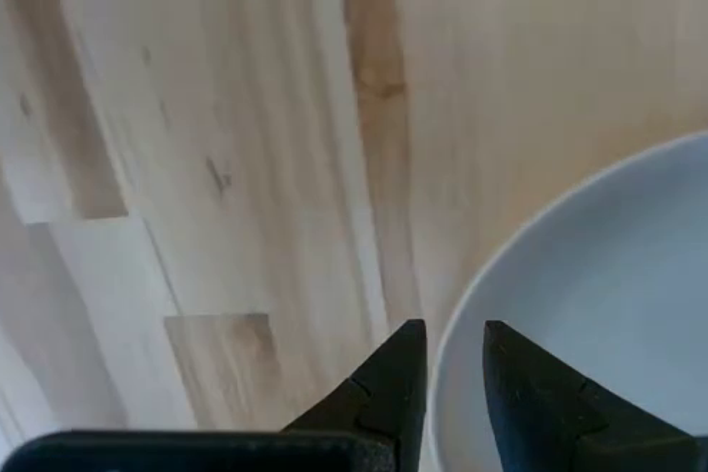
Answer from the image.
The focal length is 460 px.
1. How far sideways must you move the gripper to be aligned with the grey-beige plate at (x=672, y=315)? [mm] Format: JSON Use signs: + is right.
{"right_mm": 74}
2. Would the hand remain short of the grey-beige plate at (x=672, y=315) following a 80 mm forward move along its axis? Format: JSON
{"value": false}
